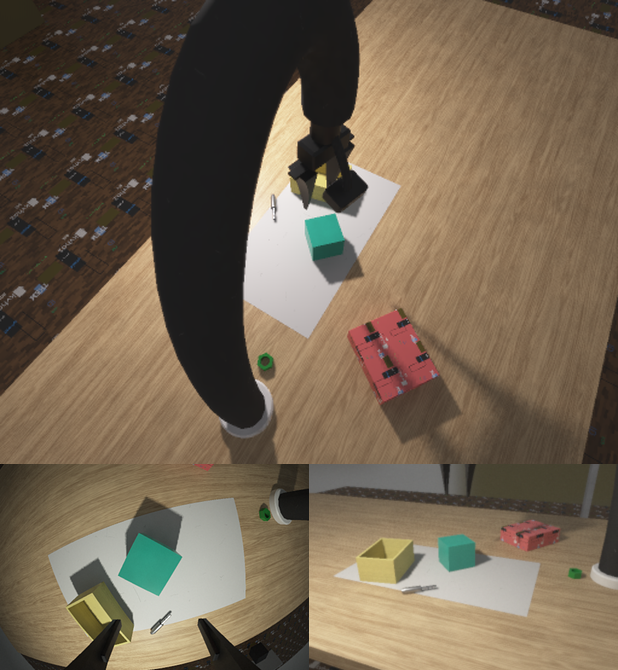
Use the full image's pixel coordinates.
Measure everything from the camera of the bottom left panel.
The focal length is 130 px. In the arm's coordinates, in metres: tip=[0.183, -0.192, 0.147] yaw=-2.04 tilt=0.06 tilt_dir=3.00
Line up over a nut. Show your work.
Nut: at (267, 514)
Spot straight below the gripper: (157, 574)
Offset right in the image ~ 0.240 m
Offset up in the image ~ 0.113 m
Image right, in the arm's axes = (cos(yaw), sin(yaw)) = (cos(-2.04), sin(-2.04)) = (-0.452, -0.892)
Image up, in the arm's axes = (-sin(yaw), cos(yaw)) = (0.892, -0.452)
Move = offset right * image right + offset up * image up = 0.240 * (-0.452, -0.892) + 0.113 * (0.892, -0.452) = (-0.008, -0.265) m
New position = tip + move = (0.183, -0.192) + (-0.008, -0.265) = (0.175, -0.457) m
Length of the move = sqrt((-0.008)**2 + (-0.265)**2) = 0.265 m
Lined up already (within 0.02 m)? 0.265 >= 0.02, so no
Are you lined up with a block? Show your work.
Block: at (149, 564)
Spot straight below the gripper: (157, 574)
Offset right in the image ~ -0.010 m
Offset up in the image ~ 0.014 m
Image right, in the arm's axes = (cos(yaw), sin(yaw)) = (cos(-2.04), sin(-2.04)) = (-0.452, -0.892)
Image up, in the arm's axes = (-sin(yaw), cos(yaw)) = (0.892, -0.452)
Move = offset right * image right + offset up * image up = -0.010 * (-0.452, -0.892) + 0.014 * (0.892, -0.452) = (0.017, 0.003) m
New position = tip + move = (0.183, -0.192) + (0.017, 0.003) = (0.200, -0.189) m
Length of the move = sqrt(0.017**2 + 0.003**2) = 0.017 m
Lined up (within 0.02 m)? 0.017 < 0.02, so yes
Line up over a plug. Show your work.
Plug: at (160, 625)
Spot straight below the gripper: (157, 574)
Offset right in the image ~ 0.003 m
Offset up in the image ~ -0.127 m
Image right, in the arm's axes = (cos(yaw), sin(yaw)) = (cos(-2.04), sin(-2.04)) = (-0.452, -0.892)
Image up, in the arm's axes = (-sin(yaw), cos(yaw)) = (0.892, -0.452)
Move = offset right * image right + offset up * image up = 0.003 * (-0.452, -0.892) + (-0.127) * (0.892, -0.452) = (-0.115, 0.055) m
New position = tip + move = (0.183, -0.192) + (-0.115, 0.055) = (0.068, -0.137) m
Length of the move = sqrt((-0.115)**2 + 0.055**2) = 0.127 m
Lined up already (within 0.02 m)? 0.127 >= 0.02, so no
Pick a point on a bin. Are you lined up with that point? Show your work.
Bin: at (95, 617)
Spot straight below the gripper: (157, 574)
Offset right in the image ~ -0.140 m
Offset up in the image ~ -0.118 m
Image right, in the arm's axes = (cos(yaw), sin(yaw)) = (cos(-2.04), sin(-2.04)) = (-0.452, -0.892)
Image up, in the arm's axes = (-sin(yaw), cos(yaw)) = (0.892, -0.452)
Move = offset right * image right + offset up * image up = -0.140 * (-0.452, -0.892) + (-0.118) * (0.892, -0.452) = (-0.042, 0.178) m
New position = tip + move = (0.183, -0.192) + (-0.042, 0.178) = (0.141, -0.014) m
Length of the move = sqrt((-0.042)**2 + 0.178**2) = 0.183 m
Lined up (within 0.02 m)? 0.183 >= 0.02, so no
